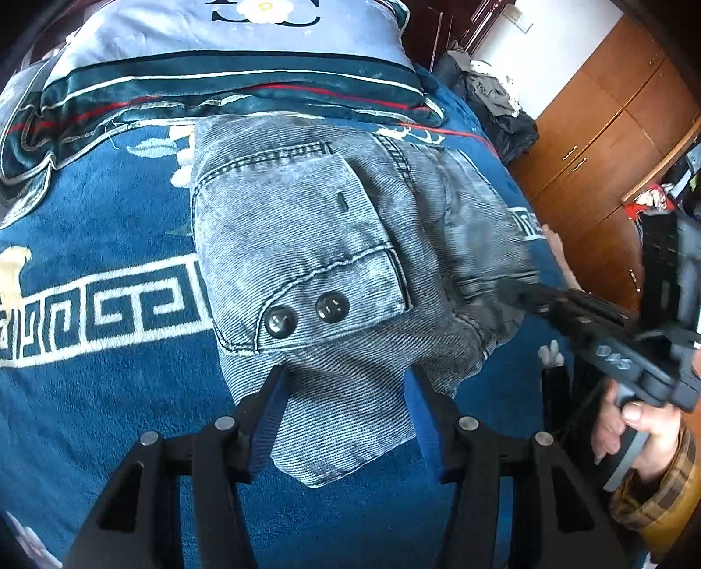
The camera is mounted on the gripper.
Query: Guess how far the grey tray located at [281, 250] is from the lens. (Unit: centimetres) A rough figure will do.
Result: grey tray not found
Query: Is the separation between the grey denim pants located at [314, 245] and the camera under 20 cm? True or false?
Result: true
